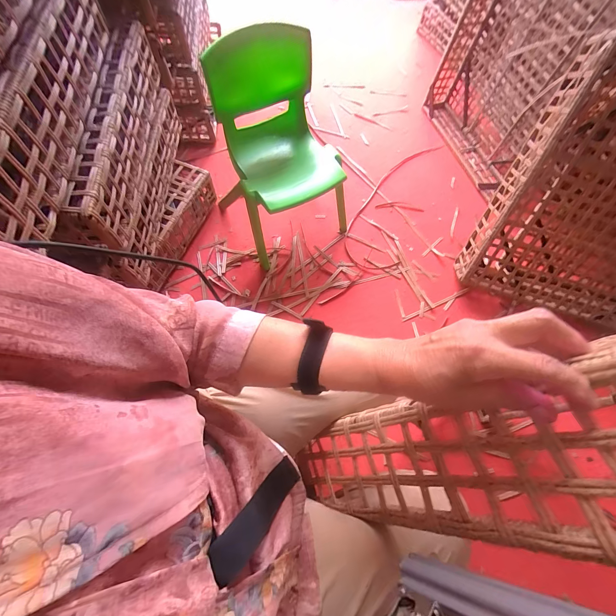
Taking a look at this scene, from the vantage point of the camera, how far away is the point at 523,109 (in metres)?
1.084

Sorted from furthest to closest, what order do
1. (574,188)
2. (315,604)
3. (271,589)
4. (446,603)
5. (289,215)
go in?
(289,215) > (574,188) > (315,604) > (271,589) > (446,603)

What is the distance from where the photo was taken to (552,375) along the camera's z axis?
0.198 m

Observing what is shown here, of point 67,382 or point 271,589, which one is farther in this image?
point 271,589

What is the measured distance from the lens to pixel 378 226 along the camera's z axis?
3.526 ft

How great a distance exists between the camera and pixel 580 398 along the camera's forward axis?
0.201 metres

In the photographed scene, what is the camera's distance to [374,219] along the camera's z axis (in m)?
1.090

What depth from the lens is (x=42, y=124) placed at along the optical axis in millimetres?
463

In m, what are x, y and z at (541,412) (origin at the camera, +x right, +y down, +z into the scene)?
(0.177, 0.079, 0.224)

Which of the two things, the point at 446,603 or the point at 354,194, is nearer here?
the point at 446,603

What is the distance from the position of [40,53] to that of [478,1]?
55.63 inches

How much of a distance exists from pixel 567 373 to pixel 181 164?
3.342 ft

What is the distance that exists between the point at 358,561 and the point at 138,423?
0.338m

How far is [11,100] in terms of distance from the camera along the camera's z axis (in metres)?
0.418

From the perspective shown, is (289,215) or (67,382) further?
(289,215)

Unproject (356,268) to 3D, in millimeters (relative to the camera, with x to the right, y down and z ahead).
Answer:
(165, -134, 1007)

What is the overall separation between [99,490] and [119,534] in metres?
0.027

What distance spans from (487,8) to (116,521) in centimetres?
171.7

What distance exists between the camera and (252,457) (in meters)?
0.313

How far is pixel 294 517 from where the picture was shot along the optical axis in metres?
0.350

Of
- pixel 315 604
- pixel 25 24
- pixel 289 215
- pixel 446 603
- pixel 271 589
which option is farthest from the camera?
pixel 289 215

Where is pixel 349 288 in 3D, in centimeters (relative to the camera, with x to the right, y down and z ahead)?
(13.8, -6.4, 98.7)

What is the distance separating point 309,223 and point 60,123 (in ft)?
2.295
